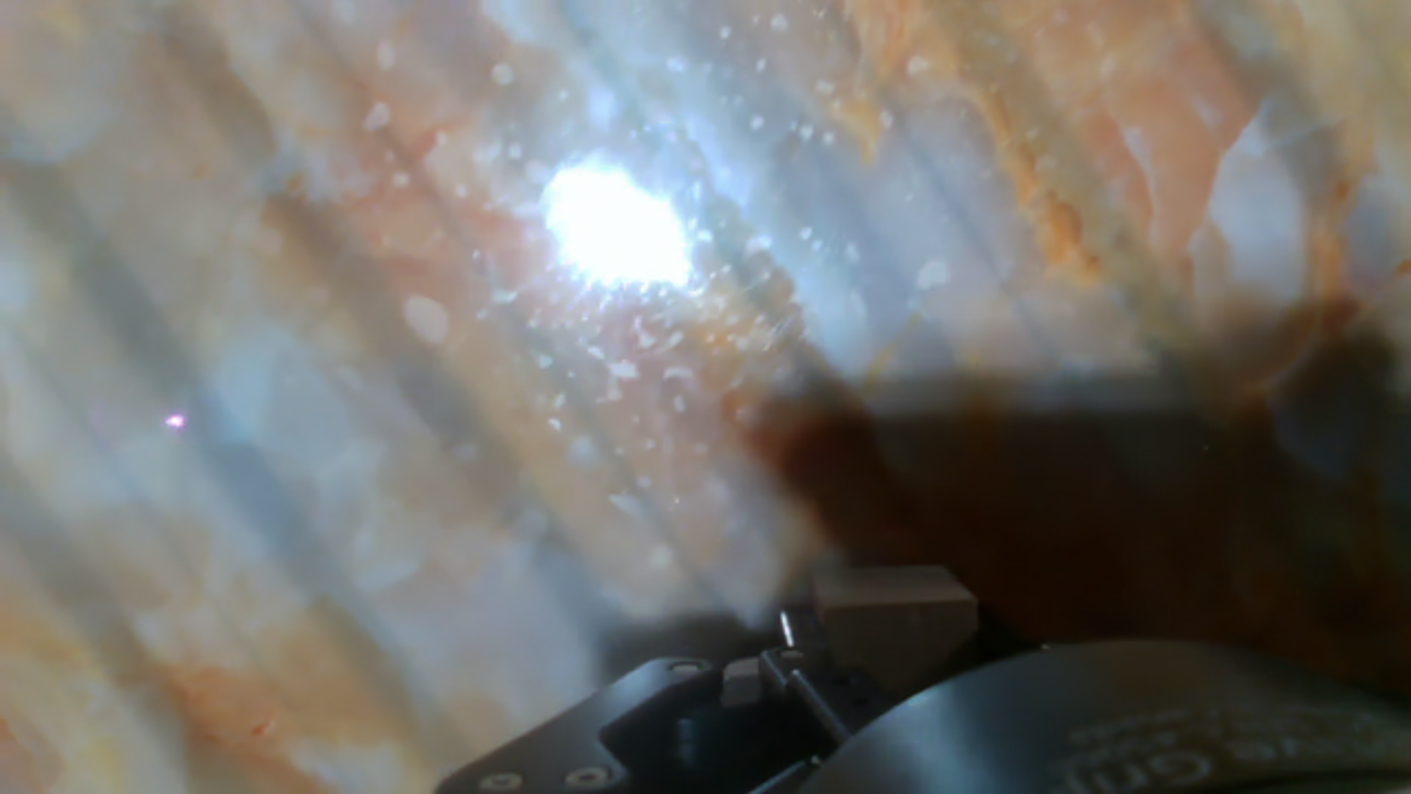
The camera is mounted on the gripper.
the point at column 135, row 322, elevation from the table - 0.0 cm
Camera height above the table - 21.4 cm
